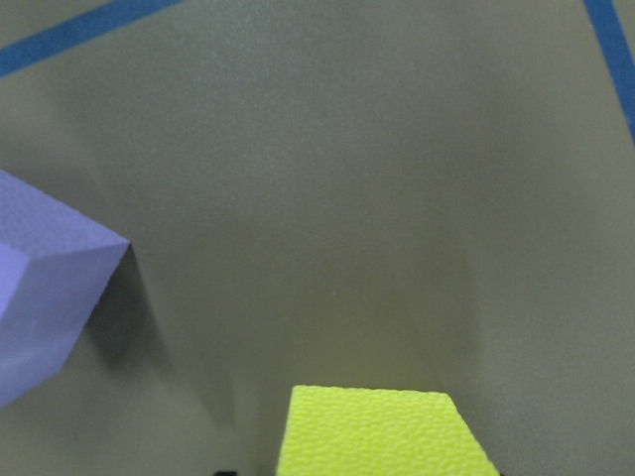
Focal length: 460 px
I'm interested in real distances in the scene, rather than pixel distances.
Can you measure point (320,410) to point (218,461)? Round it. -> 2 inches
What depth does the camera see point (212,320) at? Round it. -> 7 inches
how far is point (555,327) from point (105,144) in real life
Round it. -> 8 inches
